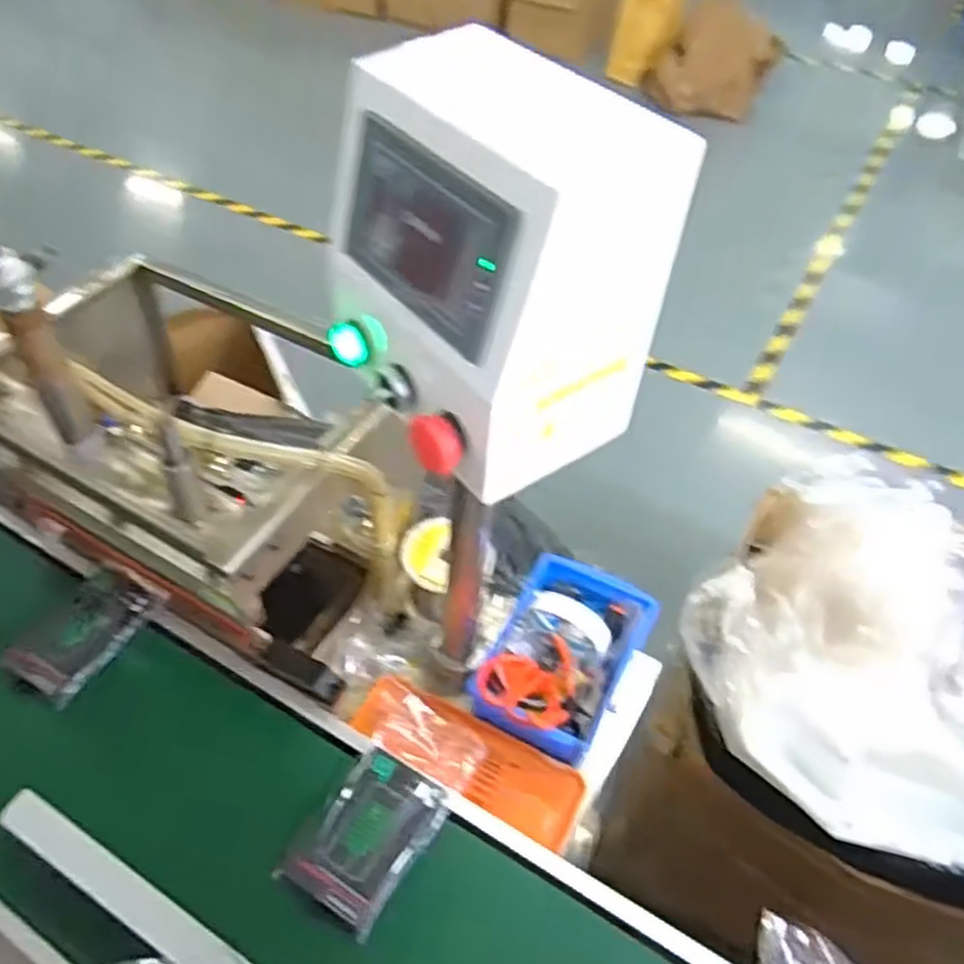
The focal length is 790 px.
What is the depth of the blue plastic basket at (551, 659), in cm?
86.2
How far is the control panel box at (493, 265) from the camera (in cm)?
49.3
